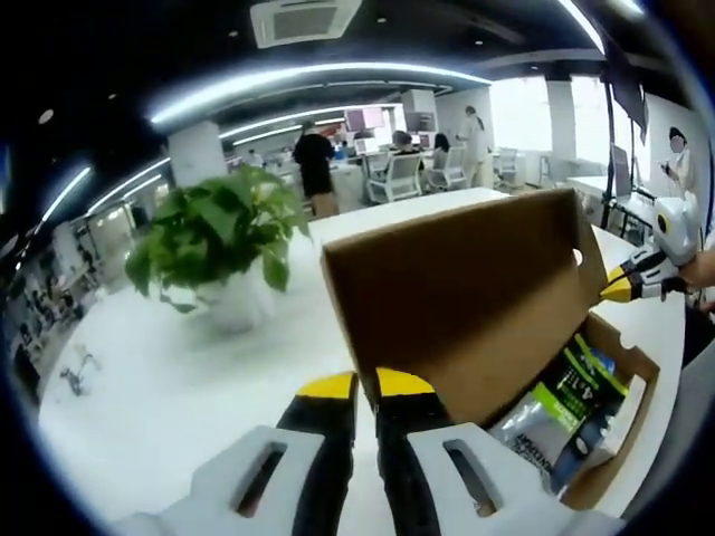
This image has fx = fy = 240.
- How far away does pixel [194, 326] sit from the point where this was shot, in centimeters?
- 43 cm.
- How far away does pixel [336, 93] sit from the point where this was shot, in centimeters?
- 468 cm.
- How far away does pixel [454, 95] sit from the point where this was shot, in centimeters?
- 489 cm.
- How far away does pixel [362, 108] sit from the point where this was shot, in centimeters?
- 285 cm.
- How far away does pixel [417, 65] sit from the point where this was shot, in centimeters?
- 319 cm.
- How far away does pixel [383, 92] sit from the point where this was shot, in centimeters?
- 505 cm.
